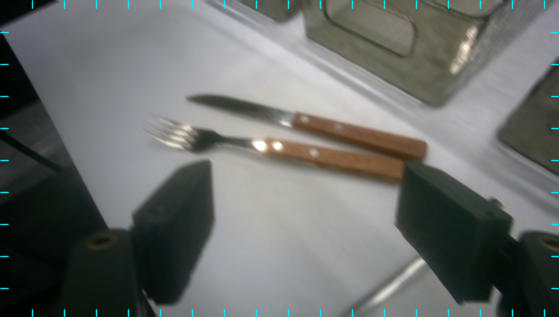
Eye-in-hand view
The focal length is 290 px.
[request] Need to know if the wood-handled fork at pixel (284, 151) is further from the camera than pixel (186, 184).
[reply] Yes
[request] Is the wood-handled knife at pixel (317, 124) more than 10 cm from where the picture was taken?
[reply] Yes
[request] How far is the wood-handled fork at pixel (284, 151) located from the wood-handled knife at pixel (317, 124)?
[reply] 3.4 cm
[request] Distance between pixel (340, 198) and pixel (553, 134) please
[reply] 12.6 cm
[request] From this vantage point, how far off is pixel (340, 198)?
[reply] 19.4 cm
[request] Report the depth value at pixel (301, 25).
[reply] 29.8 cm
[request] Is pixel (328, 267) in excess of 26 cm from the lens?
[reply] No
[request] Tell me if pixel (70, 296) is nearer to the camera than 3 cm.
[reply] No
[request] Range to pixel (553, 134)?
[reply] 16.4 cm
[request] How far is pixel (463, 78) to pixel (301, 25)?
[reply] 16.4 cm
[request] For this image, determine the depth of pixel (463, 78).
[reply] 20.7 cm
